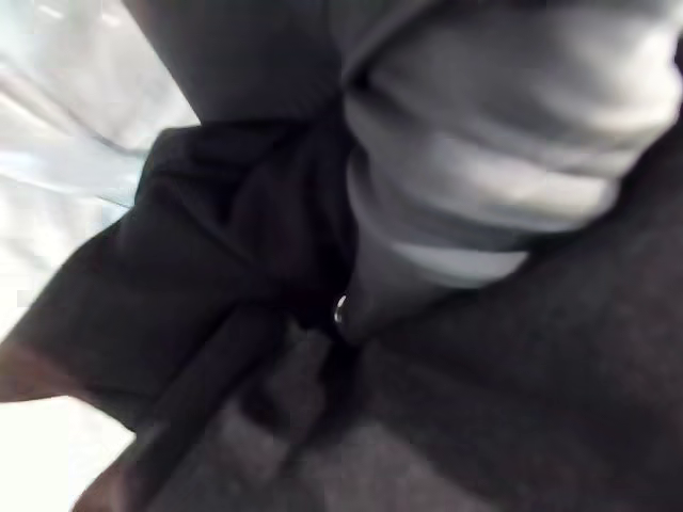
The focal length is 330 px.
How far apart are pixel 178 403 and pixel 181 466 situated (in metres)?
0.022

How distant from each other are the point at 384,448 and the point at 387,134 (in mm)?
60

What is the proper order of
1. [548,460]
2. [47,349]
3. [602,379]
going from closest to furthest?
[602,379] → [548,460] → [47,349]

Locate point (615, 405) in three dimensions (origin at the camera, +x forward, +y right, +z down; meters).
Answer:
(0.071, 0.056, 0.027)

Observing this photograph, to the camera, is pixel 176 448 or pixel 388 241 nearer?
pixel 388 241

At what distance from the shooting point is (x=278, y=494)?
71 millimetres

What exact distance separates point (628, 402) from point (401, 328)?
0.049 metres

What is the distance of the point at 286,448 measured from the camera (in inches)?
3.03

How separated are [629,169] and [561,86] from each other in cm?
2.1

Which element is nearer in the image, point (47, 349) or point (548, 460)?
point (548, 460)

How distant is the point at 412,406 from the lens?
2.74 inches

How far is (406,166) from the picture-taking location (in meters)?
0.057

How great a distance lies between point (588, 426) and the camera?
2.96 inches

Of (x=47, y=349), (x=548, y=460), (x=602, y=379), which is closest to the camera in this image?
(x=602, y=379)

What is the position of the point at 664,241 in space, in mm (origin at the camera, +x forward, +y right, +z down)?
(54, 51, -6)

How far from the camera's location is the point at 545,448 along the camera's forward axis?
0.077 meters

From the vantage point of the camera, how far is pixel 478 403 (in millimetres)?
64

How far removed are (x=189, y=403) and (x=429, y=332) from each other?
7.7cm

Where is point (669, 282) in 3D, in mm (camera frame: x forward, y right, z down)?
(68, 65, 1)

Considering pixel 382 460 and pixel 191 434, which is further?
pixel 191 434

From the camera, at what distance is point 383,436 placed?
69mm

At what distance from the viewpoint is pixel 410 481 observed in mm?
86

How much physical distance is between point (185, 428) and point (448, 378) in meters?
0.077
